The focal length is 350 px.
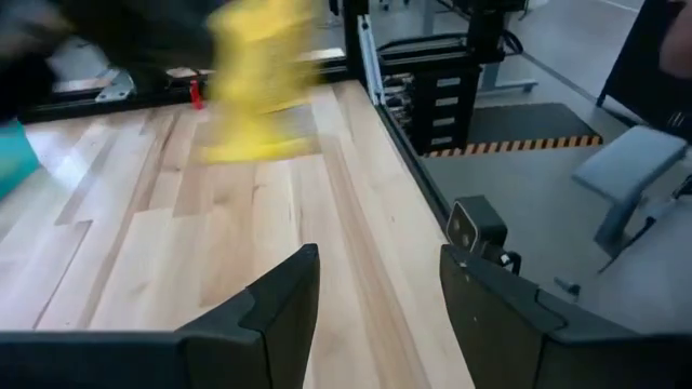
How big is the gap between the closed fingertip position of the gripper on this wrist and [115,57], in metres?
0.143

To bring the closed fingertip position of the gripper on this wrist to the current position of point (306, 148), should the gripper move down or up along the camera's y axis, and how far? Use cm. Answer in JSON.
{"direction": "up", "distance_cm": 8.4}

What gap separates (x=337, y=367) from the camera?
0.813 feet

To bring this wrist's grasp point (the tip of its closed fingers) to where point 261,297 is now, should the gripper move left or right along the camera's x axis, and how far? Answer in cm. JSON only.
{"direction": "left", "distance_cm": 2.8}

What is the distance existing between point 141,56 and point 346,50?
50.0cm

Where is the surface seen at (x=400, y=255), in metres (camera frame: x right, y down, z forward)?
(0.047, 0.053, 0.321)

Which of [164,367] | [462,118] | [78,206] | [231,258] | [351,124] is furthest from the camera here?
[462,118]

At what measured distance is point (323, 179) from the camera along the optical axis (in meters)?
0.413

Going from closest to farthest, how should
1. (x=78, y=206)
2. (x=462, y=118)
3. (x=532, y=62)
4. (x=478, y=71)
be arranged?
(x=78, y=206) < (x=478, y=71) < (x=462, y=118) < (x=532, y=62)

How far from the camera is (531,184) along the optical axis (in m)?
1.547

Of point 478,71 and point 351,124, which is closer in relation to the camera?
point 351,124

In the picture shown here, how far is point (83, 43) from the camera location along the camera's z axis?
14.9 centimetres

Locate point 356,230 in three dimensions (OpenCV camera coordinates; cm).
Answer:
(0.7, 3.3, 34.7)

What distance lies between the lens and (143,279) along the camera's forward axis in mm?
317

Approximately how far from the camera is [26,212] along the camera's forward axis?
1.307ft

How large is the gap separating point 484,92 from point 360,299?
2448mm

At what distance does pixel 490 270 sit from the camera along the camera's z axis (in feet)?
0.278

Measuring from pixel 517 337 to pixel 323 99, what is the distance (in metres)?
0.542

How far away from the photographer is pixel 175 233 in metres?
0.359

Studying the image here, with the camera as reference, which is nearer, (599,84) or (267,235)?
(267,235)

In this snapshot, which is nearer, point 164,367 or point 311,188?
point 164,367

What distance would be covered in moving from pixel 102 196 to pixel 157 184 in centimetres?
6.3

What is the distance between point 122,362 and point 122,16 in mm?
154

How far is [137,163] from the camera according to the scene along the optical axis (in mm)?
461

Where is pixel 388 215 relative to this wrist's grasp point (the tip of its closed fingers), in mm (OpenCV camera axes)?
(30, -1, 251)

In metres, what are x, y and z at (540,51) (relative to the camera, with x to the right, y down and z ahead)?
(1.512, -1.161, 2.749)

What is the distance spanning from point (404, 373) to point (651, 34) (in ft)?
7.871
